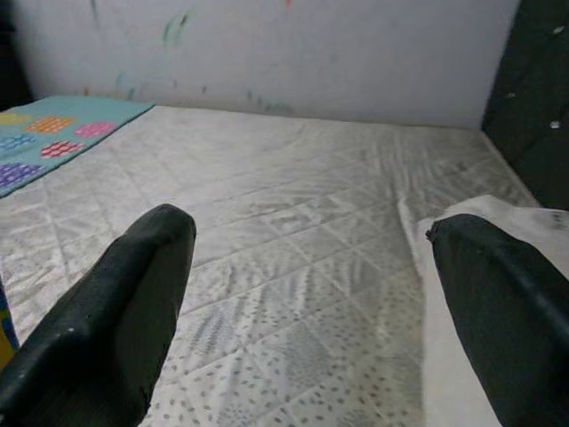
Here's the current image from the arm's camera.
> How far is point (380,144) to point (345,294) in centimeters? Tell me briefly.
Somewhere around 64 centimeters.
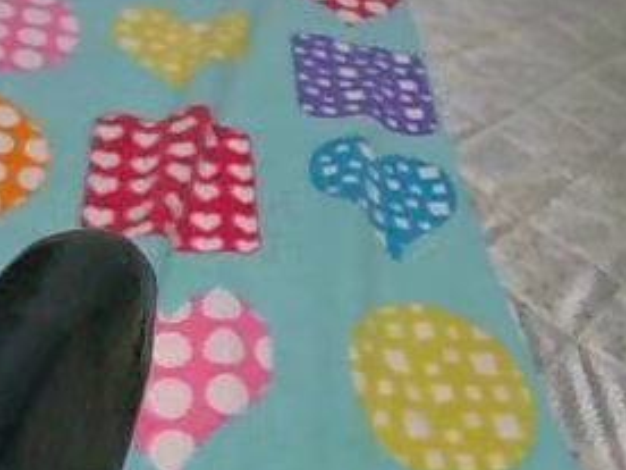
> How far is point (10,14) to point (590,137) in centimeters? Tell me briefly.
Somewhere around 53 centimeters.
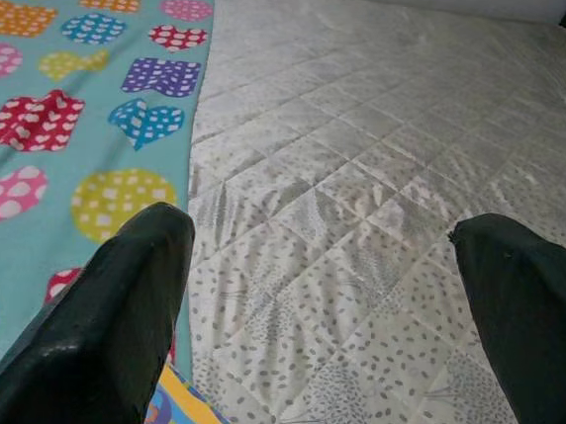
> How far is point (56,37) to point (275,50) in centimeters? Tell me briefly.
Somewhere around 45 centimeters.
